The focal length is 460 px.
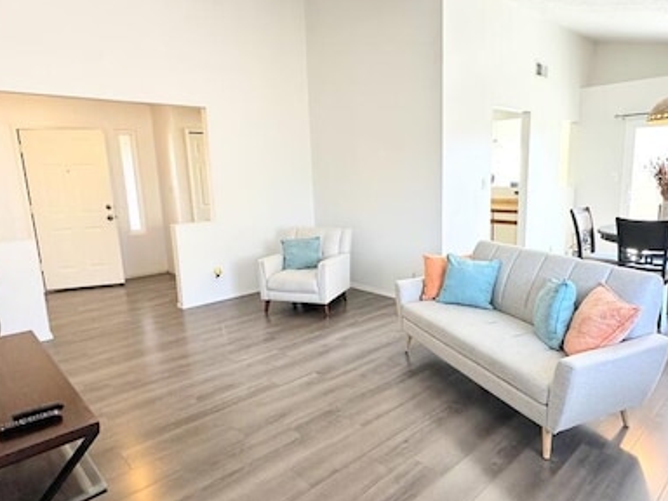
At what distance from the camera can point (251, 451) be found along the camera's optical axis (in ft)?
8.13

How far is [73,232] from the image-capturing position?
619cm

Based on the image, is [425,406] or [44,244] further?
[44,244]

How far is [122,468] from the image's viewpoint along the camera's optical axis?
2.42 metres

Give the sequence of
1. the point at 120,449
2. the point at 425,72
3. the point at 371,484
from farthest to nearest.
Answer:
the point at 425,72 → the point at 120,449 → the point at 371,484

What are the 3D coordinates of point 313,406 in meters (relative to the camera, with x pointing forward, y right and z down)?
(2.89, -0.11, 0.98)

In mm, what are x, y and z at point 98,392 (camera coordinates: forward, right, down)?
(3269, -1563, 960)

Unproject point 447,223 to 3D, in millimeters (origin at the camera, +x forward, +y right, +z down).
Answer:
(4828, 1244, -286)

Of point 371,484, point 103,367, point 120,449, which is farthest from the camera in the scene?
point 103,367

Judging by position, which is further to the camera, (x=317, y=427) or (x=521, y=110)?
(x=521, y=110)

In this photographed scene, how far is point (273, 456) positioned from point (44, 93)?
3.53 metres

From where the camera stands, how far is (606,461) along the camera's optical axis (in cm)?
218

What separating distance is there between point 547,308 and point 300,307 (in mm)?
2899

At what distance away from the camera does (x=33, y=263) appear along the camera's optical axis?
4.17 metres

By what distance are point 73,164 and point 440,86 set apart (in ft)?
15.0

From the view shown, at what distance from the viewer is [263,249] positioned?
5658mm

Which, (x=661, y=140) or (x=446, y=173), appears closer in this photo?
(x=446, y=173)

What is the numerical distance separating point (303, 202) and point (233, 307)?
1.61 metres

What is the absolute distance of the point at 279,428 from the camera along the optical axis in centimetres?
267

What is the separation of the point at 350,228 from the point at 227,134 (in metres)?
1.72

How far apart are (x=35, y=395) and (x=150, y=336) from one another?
8.20 ft

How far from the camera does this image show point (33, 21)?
3925 mm

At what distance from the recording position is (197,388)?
3226 mm
